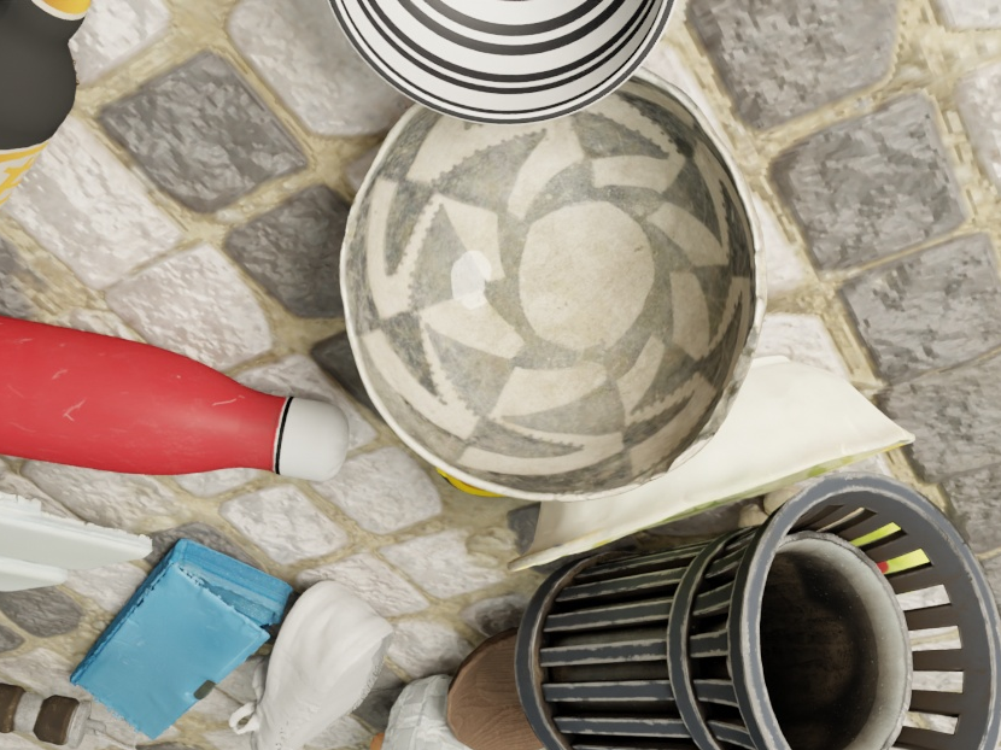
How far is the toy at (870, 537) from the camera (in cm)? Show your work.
Edges: (754, 504), (928, 563)
Actual size ≈ 10.8 cm
Apparent size = √((928 - 754)² + (563 - 504)²) = 184 px
Focal length ≈ 1110 px
Distance = focal length · actual size / apparent size = 1110 · 10.8 / 184 = 65.2 cm
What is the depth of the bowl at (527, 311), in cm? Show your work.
Edges: (631, 75), (631, 487)
Actual size ≈ 17.5 cm
Apparent size = 487 - 75 = 412 px
Distance = focal length · actual size / apparent size = 1110 · 17.5 / 412 = 47.1 cm
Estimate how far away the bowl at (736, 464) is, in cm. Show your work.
Edges: (508, 567), (905, 428)
Actual size ≈ 20.6 cm
Apparent size = √((905 - 508)² + (567 - 428)²) = 421 px
Distance = focal length · actual size / apparent size = 1110 · 20.6 / 421 = 54.3 cm
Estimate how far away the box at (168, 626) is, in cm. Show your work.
Edges: (243, 562), (119, 718)
Actual size ≈ 14.8 cm
Apparent size = √((243 - 119)² + (718 - 562)²) = 199 px
Distance = focal length · actual size / apparent size = 1110 · 14.8 / 199 = 82.6 cm
